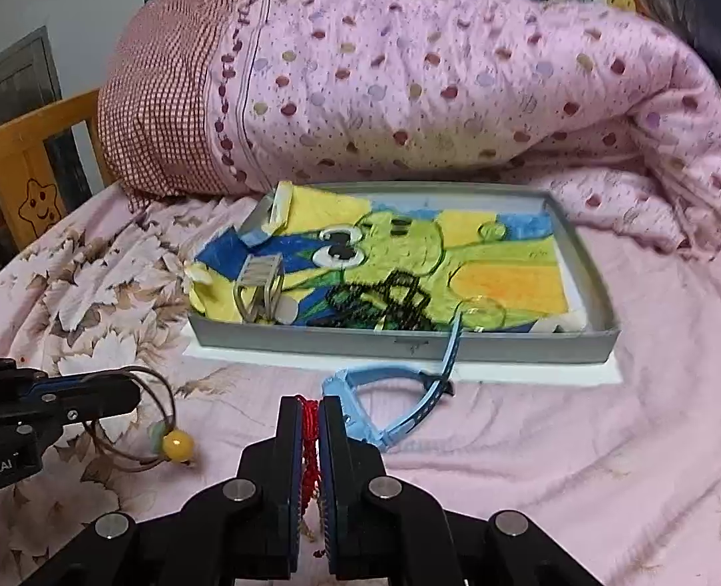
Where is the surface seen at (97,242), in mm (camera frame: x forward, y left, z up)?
(473, 355, 72)

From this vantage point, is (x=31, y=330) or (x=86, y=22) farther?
(x=86, y=22)

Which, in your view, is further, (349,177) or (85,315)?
(349,177)

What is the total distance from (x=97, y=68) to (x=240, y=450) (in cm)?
144.4

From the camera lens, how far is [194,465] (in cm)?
23.2

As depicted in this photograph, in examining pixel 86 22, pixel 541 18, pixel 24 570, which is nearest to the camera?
pixel 24 570

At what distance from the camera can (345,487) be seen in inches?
3.22

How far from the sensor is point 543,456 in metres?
0.224

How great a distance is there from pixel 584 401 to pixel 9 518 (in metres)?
0.415

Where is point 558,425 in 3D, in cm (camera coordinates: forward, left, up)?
(24.2, -13.5, -8.6)

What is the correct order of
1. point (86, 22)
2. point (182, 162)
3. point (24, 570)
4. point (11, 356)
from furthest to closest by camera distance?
point (86, 22)
point (182, 162)
point (11, 356)
point (24, 570)

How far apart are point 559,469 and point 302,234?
14.24 inches

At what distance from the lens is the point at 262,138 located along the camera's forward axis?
18.38 inches

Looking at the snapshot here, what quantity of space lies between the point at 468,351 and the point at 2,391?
29.2 cm

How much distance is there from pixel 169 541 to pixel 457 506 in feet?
0.608

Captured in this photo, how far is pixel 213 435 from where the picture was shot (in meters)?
0.252

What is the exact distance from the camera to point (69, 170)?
1331mm

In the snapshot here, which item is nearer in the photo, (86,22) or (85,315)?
(85,315)

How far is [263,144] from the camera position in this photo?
47.3 cm

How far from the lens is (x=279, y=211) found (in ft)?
1.555

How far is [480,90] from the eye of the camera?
37.6cm

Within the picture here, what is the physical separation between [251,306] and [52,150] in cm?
161.5

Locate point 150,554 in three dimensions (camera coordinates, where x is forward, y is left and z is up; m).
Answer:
(0.058, 0.038, -0.050)
